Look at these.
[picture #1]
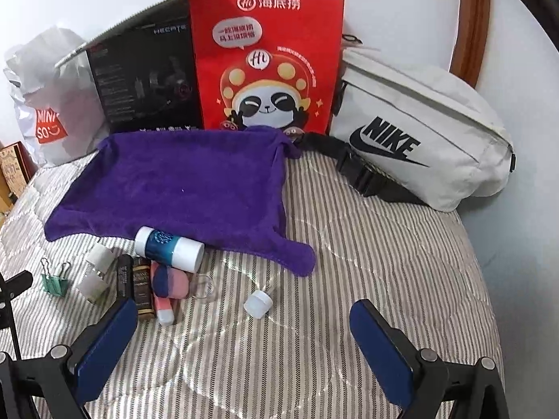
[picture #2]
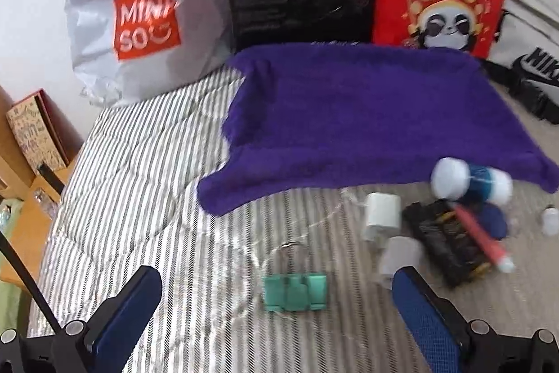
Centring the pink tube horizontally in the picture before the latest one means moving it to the right.
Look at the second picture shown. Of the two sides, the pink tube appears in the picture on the right.
